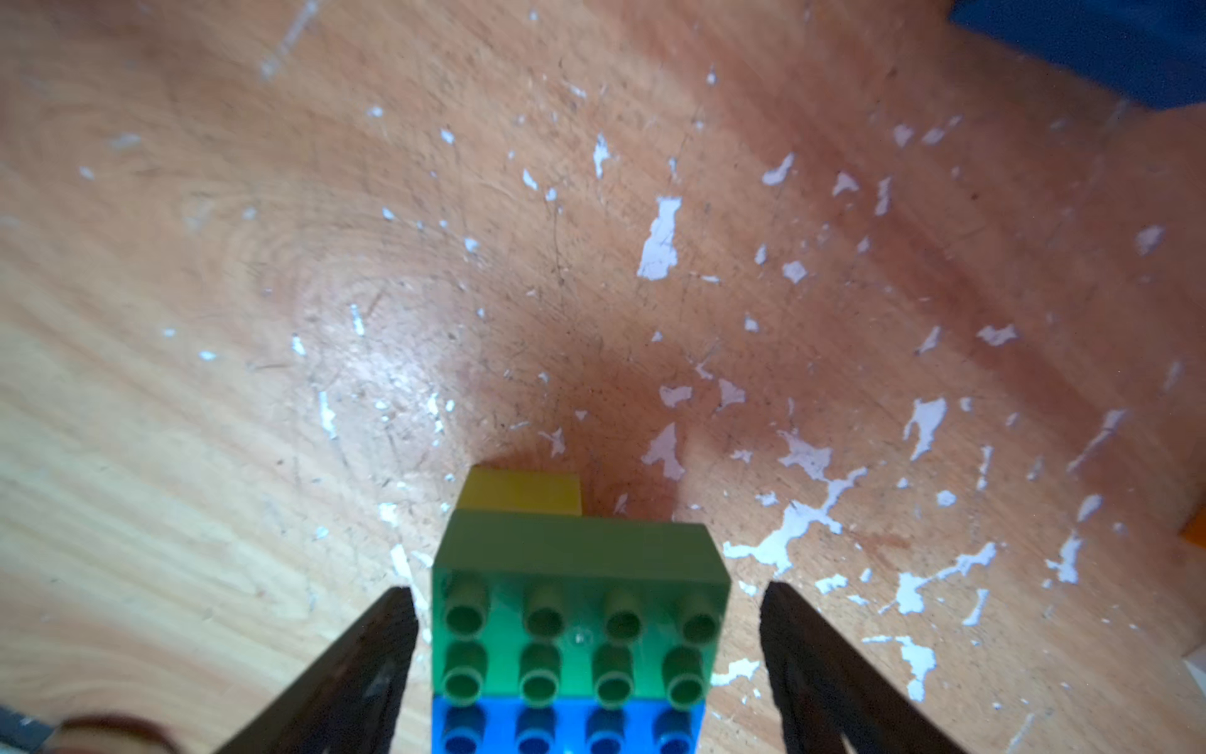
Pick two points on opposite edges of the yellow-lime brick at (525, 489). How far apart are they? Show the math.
True size ≈ 3.1 cm
Opposite edges: (462, 487), (580, 492)
Apparent size = √((580 - 462)² + (492 - 487)²) = 118 px
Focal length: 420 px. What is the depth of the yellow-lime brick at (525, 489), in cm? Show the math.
Depth = focal length × true size / apparent size = 420 × 3.1 / 118 = 11.0 cm
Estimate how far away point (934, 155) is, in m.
0.109
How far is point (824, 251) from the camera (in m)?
0.113
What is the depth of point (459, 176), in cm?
10.3
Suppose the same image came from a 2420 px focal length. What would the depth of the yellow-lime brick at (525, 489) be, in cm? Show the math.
Depth = focal length × true size / apparent size = 2420 × 3.1 / 118 = 63.6 cm
